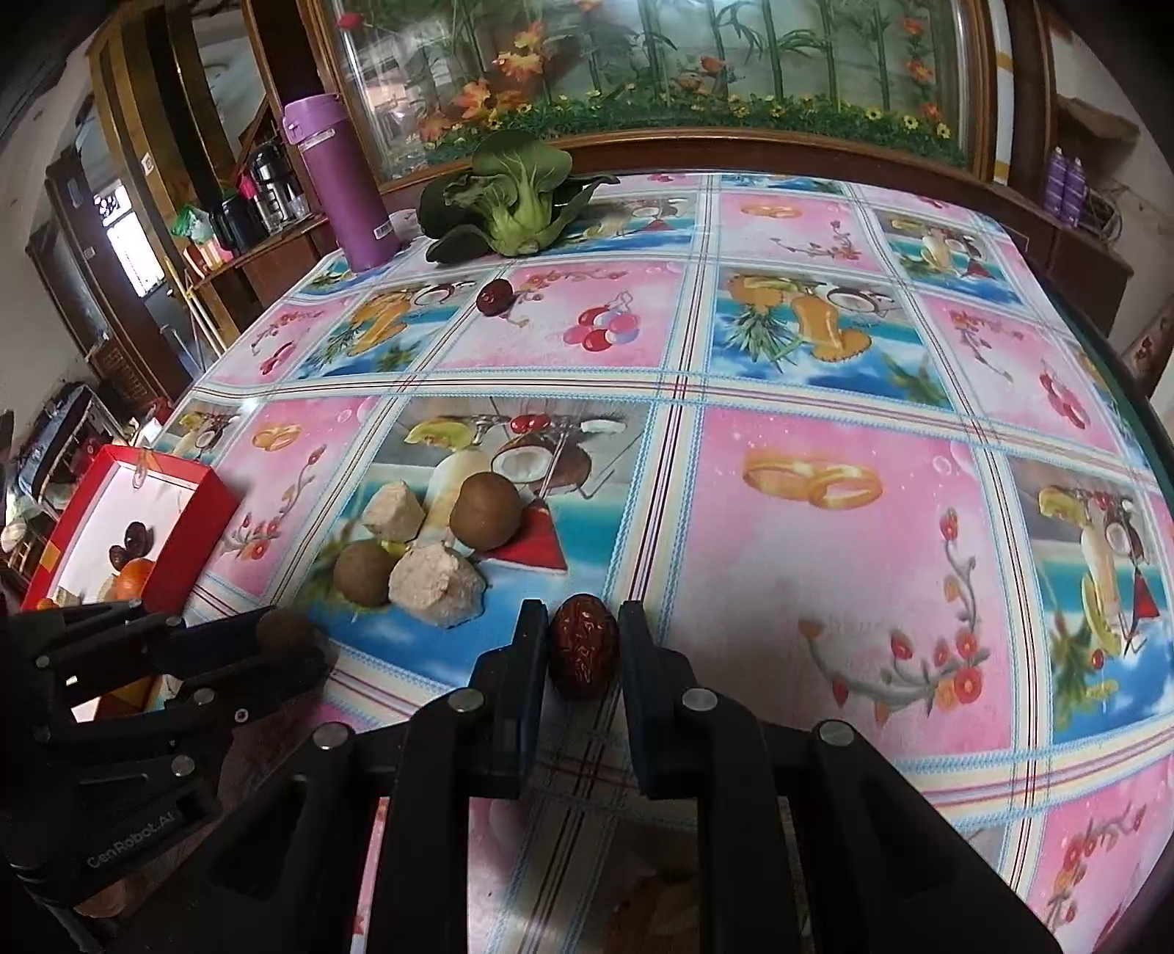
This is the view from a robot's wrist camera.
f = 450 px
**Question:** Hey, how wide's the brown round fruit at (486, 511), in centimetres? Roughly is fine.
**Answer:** roughly 2 centimetres

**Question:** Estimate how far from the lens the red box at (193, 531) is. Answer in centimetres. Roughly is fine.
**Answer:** roughly 17 centimetres

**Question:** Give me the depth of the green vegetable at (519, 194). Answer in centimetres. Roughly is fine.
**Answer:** roughly 28 centimetres

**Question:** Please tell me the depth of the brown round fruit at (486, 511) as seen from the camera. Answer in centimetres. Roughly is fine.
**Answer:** roughly 14 centimetres

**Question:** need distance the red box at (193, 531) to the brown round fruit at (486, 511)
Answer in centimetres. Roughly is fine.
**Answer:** roughly 17 centimetres

